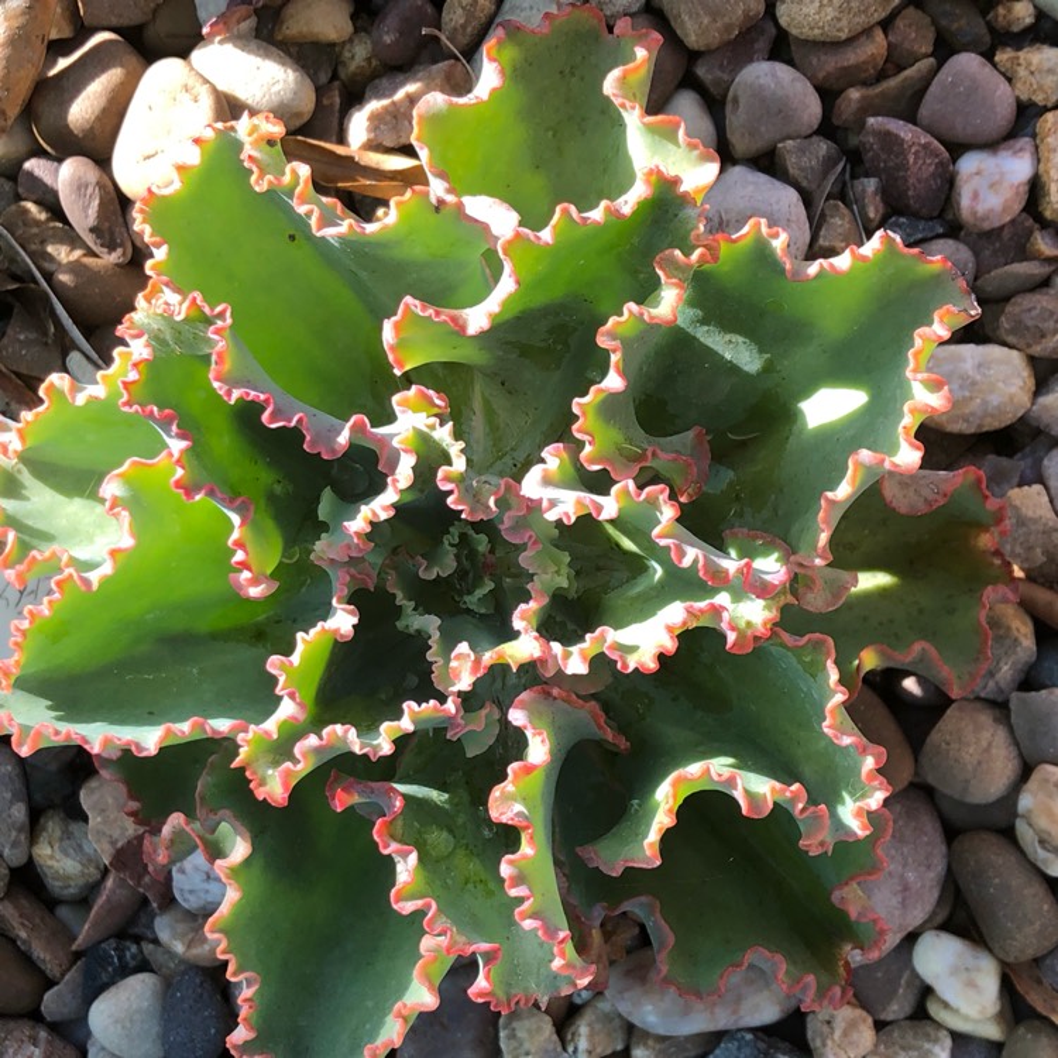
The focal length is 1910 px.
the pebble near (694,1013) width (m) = 0.027
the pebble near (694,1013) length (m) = 0.056
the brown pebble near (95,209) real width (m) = 0.017
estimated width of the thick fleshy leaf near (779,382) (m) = 0.101
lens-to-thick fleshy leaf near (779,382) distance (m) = 0.478
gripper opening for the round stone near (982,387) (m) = 0.026
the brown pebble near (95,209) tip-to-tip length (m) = 0.037
